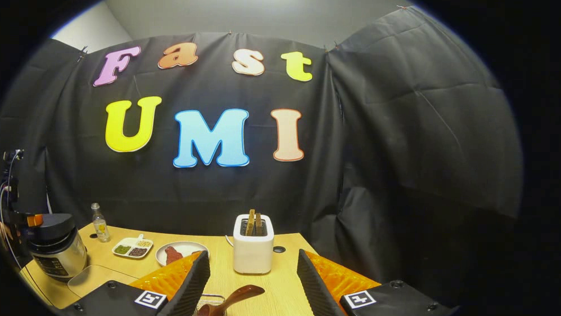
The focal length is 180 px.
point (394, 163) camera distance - 68.5 centimetres
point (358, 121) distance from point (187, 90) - 92.1 centimetres
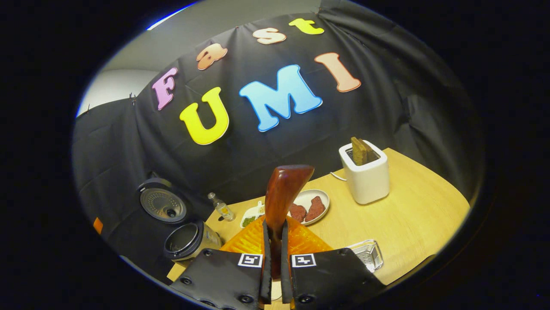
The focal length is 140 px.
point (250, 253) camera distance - 7.1 centimetres
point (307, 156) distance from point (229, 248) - 66.6 centimetres
